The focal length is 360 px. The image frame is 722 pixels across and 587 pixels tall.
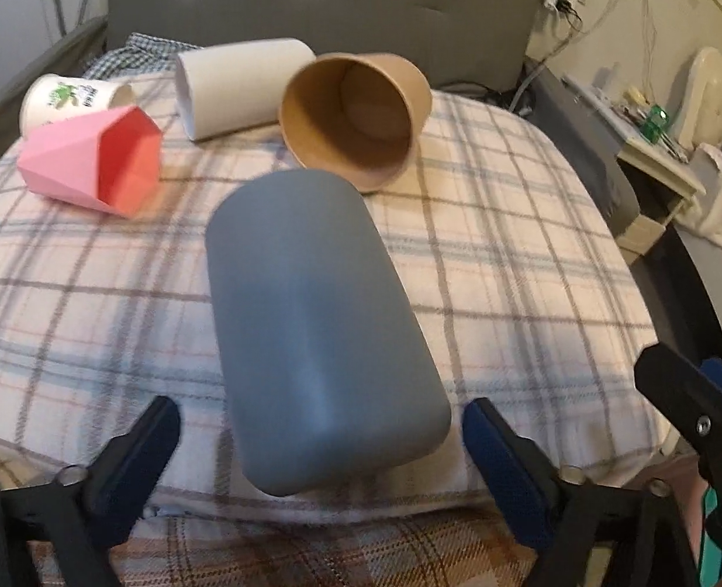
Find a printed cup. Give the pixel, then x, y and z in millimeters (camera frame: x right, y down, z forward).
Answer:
(66,102), at (-206, -142, 166)

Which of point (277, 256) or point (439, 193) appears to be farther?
point (439, 193)

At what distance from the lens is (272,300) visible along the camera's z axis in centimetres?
10.1

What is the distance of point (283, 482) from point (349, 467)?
0.019 m

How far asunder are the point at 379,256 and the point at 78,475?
11.0 centimetres

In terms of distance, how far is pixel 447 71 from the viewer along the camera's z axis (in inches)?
30.93

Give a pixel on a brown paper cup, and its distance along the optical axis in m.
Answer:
[356,119], 0.263 m

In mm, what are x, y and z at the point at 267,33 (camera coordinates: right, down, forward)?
(-211, -647, 699)

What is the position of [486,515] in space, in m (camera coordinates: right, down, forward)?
(0.060, 0.099, 0.133)

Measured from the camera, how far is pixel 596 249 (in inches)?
10.06

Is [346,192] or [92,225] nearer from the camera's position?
[346,192]

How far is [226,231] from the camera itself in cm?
11.8

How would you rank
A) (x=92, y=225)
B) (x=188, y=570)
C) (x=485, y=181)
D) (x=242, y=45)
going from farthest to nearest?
1. (x=485, y=181)
2. (x=242, y=45)
3. (x=92, y=225)
4. (x=188, y=570)

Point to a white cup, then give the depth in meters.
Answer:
(242,87), 0.208 meters

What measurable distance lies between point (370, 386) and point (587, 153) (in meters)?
0.738

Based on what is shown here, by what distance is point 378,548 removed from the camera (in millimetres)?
118

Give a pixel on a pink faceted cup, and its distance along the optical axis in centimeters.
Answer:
[93, 163], 13.8 centimeters

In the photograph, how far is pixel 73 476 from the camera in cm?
5.3

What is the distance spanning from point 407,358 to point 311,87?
0.627 ft

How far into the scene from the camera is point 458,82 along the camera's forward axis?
80.7 centimetres

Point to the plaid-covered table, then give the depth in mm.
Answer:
(511,262), 220 mm

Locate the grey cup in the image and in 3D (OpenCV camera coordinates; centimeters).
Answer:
[318,327], at (-1.2, 0.9, 9.7)

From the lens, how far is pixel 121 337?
141mm
